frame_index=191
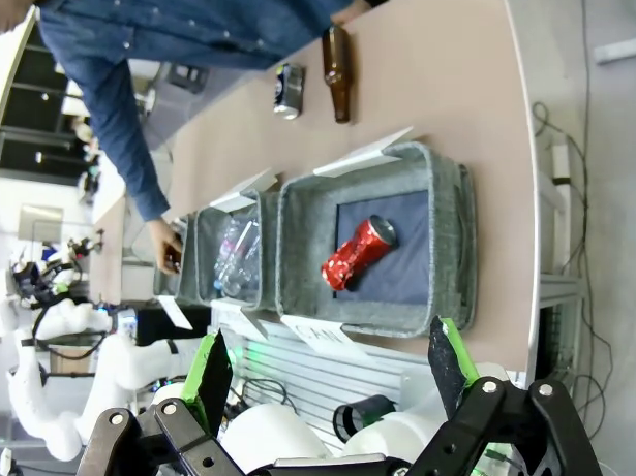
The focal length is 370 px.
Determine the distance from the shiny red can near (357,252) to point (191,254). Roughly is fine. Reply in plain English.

Taking depth into account, the shiny red can near (357,252) and point (191,254) are 52cm apart.

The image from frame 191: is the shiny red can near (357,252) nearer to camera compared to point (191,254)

Yep

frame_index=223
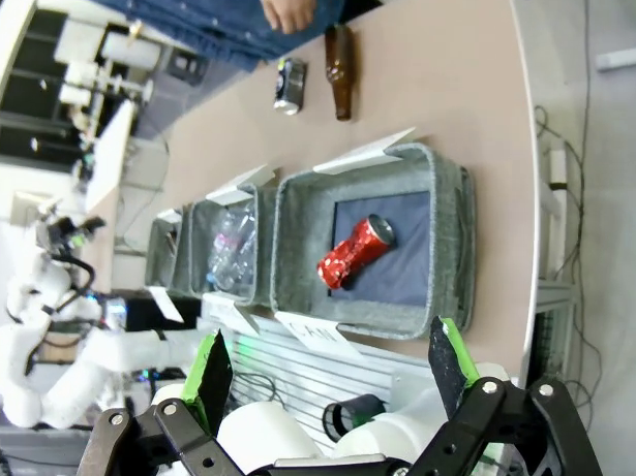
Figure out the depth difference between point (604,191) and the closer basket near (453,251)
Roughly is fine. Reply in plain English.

Subtracting the depth of the basket near (453,251) from that of point (604,191) gives 58cm.

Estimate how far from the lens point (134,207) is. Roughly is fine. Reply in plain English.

Measured from the camera, point (134,207) is 272cm away.

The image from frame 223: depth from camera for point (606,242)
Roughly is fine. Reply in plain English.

Point (606,242) lies at roughly 97cm from the camera.

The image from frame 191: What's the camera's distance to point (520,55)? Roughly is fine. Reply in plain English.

The depth of point (520,55) is 41cm.

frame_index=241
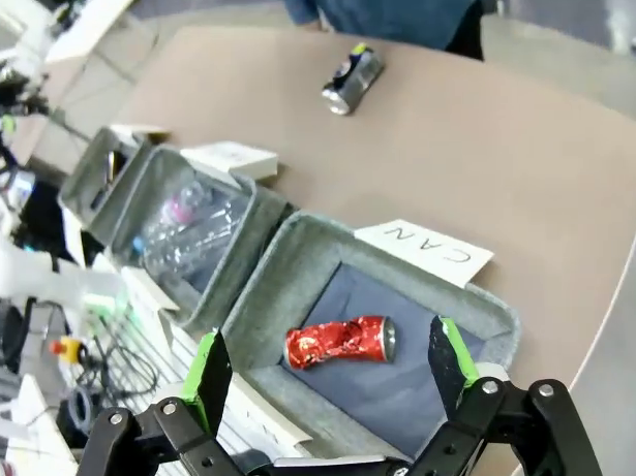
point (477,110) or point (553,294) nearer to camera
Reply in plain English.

Looking at point (477,110) and point (553,294), the camera sits closer to point (553,294).

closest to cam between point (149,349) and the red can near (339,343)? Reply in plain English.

Looking at point (149,349) and the red can near (339,343), what sits nearer the lens is the red can near (339,343).

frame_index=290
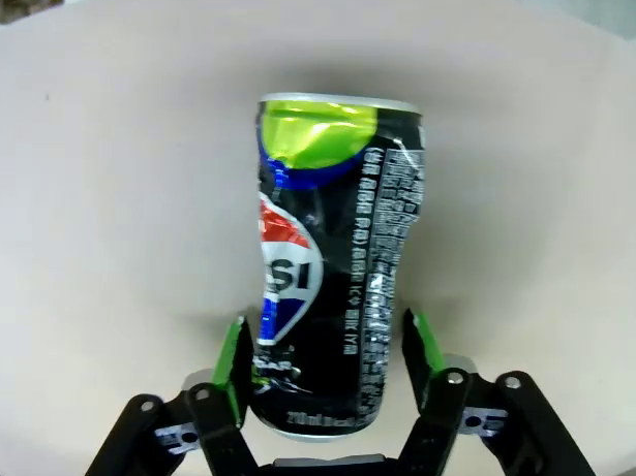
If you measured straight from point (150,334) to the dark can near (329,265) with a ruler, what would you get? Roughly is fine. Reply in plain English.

The 3D distance between point (150,334) and the dark can near (329,265) comes to 11cm.

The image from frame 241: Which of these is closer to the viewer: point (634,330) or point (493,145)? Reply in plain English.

Looking at point (634,330) and point (493,145), the camera sits closer to point (493,145).

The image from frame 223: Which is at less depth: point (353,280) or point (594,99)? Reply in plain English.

Depth-wise, of point (353,280) and point (594,99), the nearer is point (353,280).

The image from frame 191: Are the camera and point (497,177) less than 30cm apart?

Nope

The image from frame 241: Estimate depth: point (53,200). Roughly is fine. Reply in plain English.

The camera is separated from point (53,200) by 156cm.

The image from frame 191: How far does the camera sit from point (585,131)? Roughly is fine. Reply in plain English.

The picture puts point (585,131) at a depth of 103cm.

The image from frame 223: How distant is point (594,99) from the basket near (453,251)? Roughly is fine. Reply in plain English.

The basket near (453,251) and point (594,99) sit about 113cm from each other.

